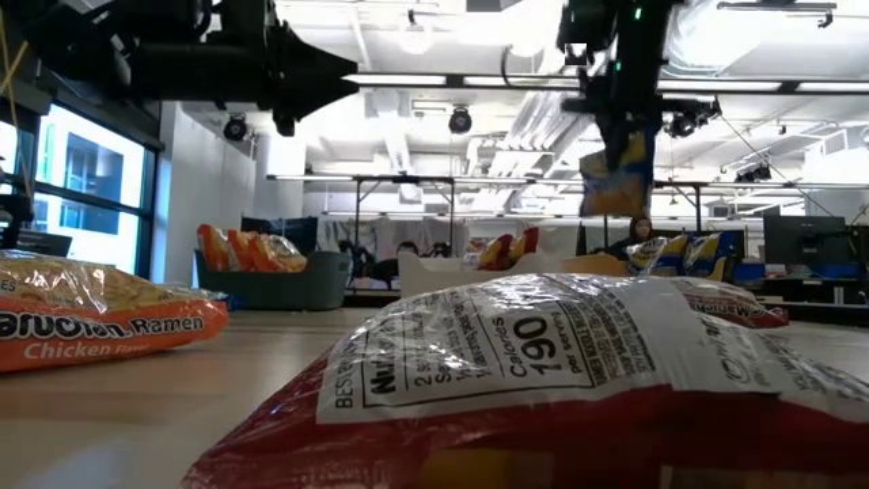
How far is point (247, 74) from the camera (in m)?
0.431
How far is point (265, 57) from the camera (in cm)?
38.4
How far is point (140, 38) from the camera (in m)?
0.445
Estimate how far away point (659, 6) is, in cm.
51.8
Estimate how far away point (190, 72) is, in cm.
42.3
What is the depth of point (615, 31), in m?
0.578
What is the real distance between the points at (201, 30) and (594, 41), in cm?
46.4
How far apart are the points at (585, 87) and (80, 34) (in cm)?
56.3
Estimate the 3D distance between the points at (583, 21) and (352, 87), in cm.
31.4
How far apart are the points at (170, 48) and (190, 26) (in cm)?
4.6
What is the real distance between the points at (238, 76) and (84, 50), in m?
0.125
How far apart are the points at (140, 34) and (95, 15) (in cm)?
5.0
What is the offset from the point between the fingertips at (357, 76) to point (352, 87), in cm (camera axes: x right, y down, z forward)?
-0.8, 0.7, 1.2
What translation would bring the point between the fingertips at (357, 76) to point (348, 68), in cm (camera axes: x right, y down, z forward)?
-0.6, 0.0, -2.2
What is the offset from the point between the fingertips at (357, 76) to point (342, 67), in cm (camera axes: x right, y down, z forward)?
-1.1, 0.0, -2.5
